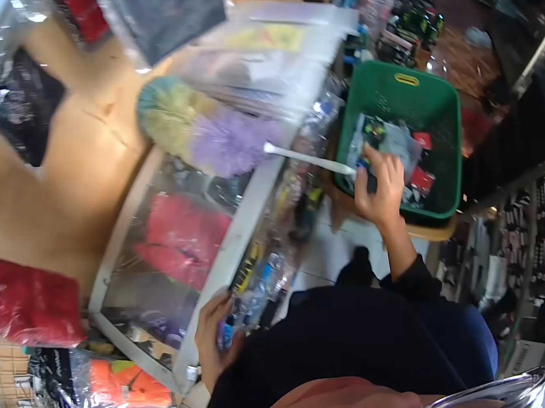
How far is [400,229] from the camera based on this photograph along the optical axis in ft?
1.205

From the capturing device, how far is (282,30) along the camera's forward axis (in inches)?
19.61

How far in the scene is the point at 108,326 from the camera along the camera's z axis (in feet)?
1.337

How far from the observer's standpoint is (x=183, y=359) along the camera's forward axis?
1.222 feet

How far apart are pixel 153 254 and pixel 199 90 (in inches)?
14.36

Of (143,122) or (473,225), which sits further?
(473,225)

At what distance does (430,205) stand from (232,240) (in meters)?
0.737

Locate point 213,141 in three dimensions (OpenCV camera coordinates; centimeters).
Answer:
(-10.7, -11.2, 43.2)

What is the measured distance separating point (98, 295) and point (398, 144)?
111.1cm

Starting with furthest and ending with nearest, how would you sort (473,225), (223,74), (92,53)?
(473,225) → (223,74) → (92,53)

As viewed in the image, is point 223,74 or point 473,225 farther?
point 473,225

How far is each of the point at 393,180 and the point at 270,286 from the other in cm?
66.2

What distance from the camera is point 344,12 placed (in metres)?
0.503

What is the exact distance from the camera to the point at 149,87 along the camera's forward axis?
480 millimetres

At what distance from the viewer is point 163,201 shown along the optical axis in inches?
19.45

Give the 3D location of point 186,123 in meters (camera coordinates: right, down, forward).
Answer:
(-0.159, -0.146, 0.425)

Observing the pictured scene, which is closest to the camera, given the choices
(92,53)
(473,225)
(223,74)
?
(92,53)

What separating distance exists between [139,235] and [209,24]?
0.438 meters

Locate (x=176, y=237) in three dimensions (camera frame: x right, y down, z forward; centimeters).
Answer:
(-19.8, 7.0, 48.5)

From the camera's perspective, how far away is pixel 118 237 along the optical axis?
1.566 feet

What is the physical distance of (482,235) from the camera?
78.9 cm

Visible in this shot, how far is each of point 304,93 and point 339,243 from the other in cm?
109.0
